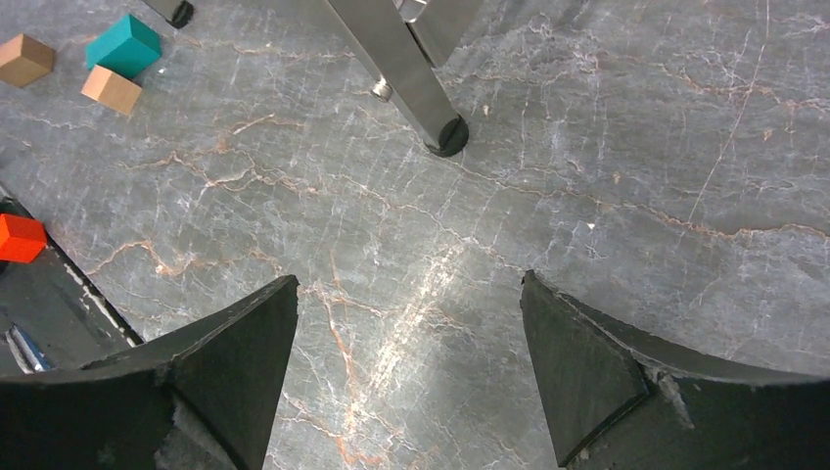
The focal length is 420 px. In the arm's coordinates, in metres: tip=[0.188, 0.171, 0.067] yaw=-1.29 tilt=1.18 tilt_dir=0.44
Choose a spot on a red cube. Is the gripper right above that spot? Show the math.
Red cube: at (22, 230)
Where the gripper would land: (455, 301)
Offset right in the picture ≈ -0.339 m
Offset up in the picture ≈ 0.067 m
Picture right, in the arm's axes = (cos(yaw), sin(yaw)) = (cos(-1.29), sin(-1.29)) = (0.277, -0.961)
Picture up, in the arm's axes = (-sin(yaw), cos(yaw)) = (0.961, 0.277)
Move = offset right × picture right + offset up × picture up = -0.339 × (0.277, -0.961) + 0.067 × (0.961, 0.277) = (-0.030, 0.344) m
Target = tip + move = (0.188, 0.171) + (-0.030, 0.344) = (0.158, 0.515) m
Distance to move = √((-0.030)² + 0.344²) = 0.345 m
Lined up (within 0.02 m)? 0.345 ≥ 0.02, so no
